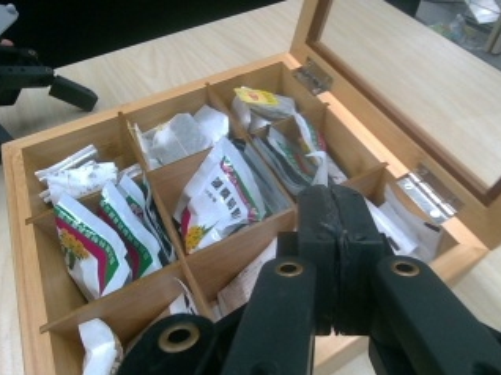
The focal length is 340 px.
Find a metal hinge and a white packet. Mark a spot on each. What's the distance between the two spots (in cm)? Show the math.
Metal hinge: at (419, 185), depth ≈ 21.8 cm
White packet: at (103, 345), depth ≈ 17.4 cm
Offset across the image ≈ 19.5 cm
Depth offset = 21.8 − 17.4 = 4.4 cm
Total distance = √(offset across the image² + depth offset²) = √(19.5² + 4.4²) = 20.0 cm
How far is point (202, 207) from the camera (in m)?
0.233
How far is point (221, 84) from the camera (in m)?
0.279
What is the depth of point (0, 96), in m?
0.320
